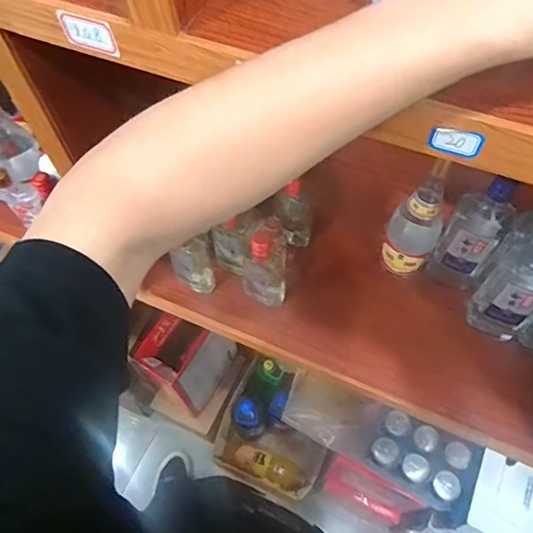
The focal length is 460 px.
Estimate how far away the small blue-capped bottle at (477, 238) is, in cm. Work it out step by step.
Edge pixels: (503, 177), (449, 284)
True size ~ 17.1 cm
Size in pixels = sqrt((503 - 449)**2 + (284 - 177)**2) = 120 px
Depth = focal length * true size / size in pixels = 460 * 17.1 / 120 = 65.6 cm
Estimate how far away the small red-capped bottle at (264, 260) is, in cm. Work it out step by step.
Edge pixels: (265, 225), (263, 304)
True size ~ 11.5 cm
Size in pixels = sqrt((265 - 263)**2 + (304 - 225)**2) = 79 px
Depth = focal length * true size / size in pixels = 460 * 11.5 / 79 = 67.0 cm
